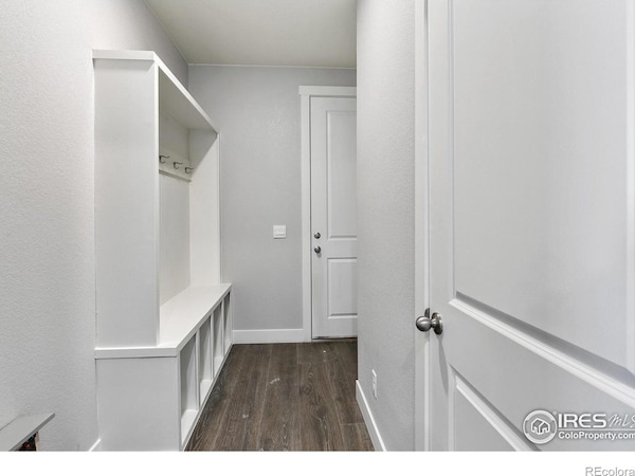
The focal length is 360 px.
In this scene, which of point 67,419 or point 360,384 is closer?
point 67,419

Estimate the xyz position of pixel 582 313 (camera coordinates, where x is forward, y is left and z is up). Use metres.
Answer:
(0.49, -0.36, -0.10)

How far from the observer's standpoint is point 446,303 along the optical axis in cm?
91

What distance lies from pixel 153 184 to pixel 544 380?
1.58 metres

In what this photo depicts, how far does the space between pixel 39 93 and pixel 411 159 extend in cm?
129

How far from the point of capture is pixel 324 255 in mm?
3284

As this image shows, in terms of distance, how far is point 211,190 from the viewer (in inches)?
123

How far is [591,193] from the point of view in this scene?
1.54 ft

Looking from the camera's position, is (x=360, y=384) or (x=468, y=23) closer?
(x=468, y=23)

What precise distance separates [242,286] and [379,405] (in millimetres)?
1918

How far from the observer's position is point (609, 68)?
44cm

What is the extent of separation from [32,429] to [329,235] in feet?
8.16

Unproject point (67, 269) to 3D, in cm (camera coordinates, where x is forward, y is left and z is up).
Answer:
(138, 97, -12)

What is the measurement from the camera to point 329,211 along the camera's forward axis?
10.7 feet

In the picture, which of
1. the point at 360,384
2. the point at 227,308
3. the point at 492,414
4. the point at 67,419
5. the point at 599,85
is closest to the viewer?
the point at 599,85

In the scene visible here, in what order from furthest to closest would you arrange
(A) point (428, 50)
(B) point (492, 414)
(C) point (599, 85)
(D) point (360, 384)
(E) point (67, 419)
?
(D) point (360, 384) > (E) point (67, 419) > (A) point (428, 50) > (B) point (492, 414) > (C) point (599, 85)

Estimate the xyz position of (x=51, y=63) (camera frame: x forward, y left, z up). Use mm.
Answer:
(1292, 965, 631)

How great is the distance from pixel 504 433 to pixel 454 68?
2.54 ft

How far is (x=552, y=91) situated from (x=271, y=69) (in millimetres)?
3054

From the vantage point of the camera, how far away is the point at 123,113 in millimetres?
1596

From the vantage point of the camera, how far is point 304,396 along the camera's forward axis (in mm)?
2244

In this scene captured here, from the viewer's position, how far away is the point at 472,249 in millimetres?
769

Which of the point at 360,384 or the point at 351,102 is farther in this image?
the point at 351,102
